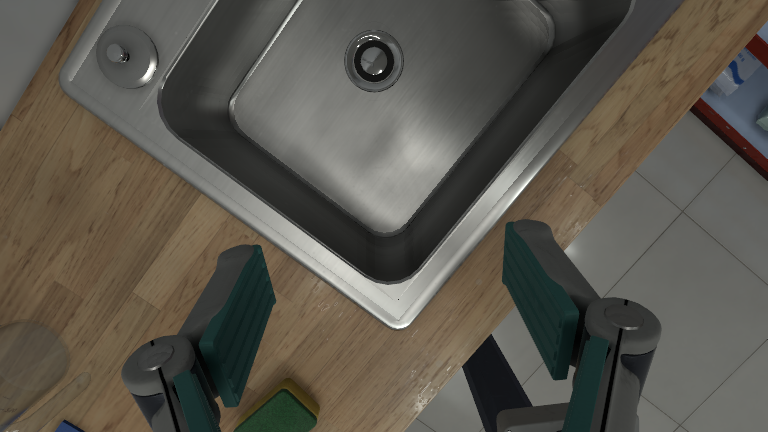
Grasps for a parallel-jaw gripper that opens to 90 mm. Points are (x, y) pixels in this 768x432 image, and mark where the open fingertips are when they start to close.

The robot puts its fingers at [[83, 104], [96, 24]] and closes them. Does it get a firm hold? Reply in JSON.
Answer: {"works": false, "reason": "slips"}

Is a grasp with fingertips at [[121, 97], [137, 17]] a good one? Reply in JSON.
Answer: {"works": true}

